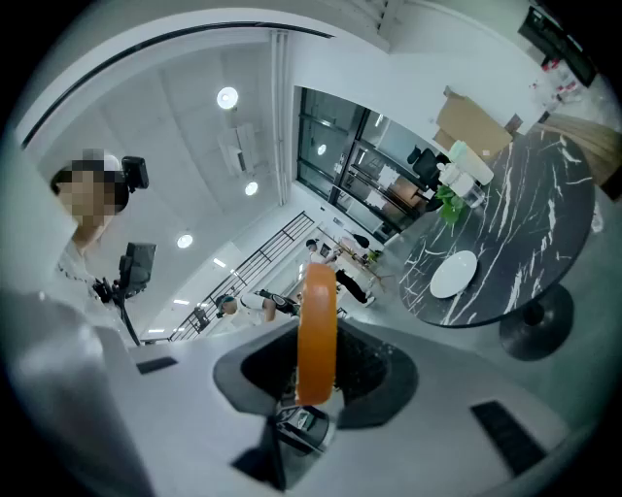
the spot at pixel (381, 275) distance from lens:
315 centimeters.
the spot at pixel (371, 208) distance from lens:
431 centimeters.
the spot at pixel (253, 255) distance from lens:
507 centimeters.
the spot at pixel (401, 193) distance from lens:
338 centimeters.
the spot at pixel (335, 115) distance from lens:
293 centimeters.
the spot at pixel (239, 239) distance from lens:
527 centimeters.
